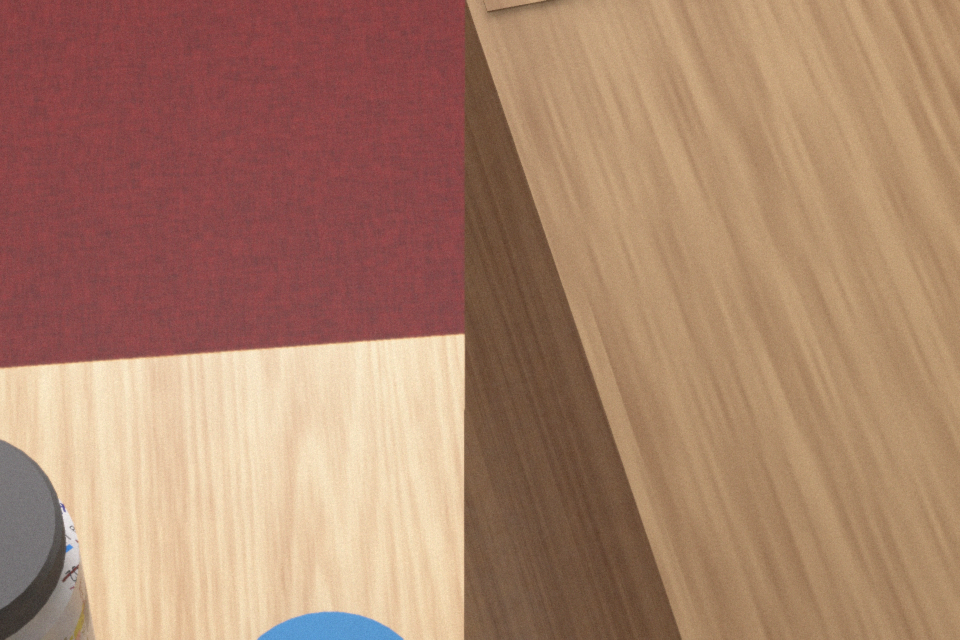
Q1. Tell me the distance between the camera and the surface at x=942, y=560. I need it in inches. Round it. Just the number.
A1. 24

Q2. the surface at x=617, y=61 vs the surface at x=60, y=301, which is further away
A2. surface at x=60, y=301

Q3. closest to cam between the surface at x=110, y=96 and the surface at x=765, y=240?
A3. surface at x=765, y=240

Q4. How far is the surface at x=627, y=138 from me, looking through this camera? I need it in inches. Round it. Just the number.
A4. 26

Q5. how far apart the surface at x=60, y=301 and the surface at x=942, y=560
I need it in inches. Round it. Just the number.
A5. 62

Q6. Could you work out the distance between the surface at x=110, y=96 and the surface at x=671, y=214? I need it in inches. Round it. Just the number.
A6. 64

Q7. Is the camera more than 50 in away from the surface at x=671, y=214?
A7. No

